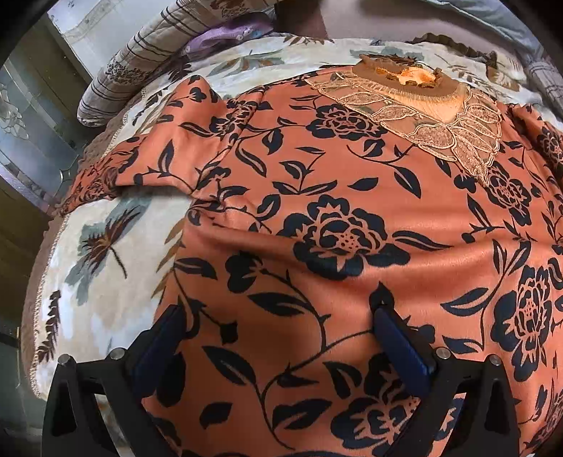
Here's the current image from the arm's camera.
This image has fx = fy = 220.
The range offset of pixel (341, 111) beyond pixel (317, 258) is 9.4 centimeters.
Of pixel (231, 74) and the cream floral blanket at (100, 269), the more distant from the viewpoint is pixel (231, 74).
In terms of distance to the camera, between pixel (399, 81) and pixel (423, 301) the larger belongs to pixel (399, 81).
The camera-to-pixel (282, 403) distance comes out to 8.6 centimeters.
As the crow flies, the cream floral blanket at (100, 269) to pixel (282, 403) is 20.1 centimeters.
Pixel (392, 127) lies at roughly 17.7 centimeters from the camera.
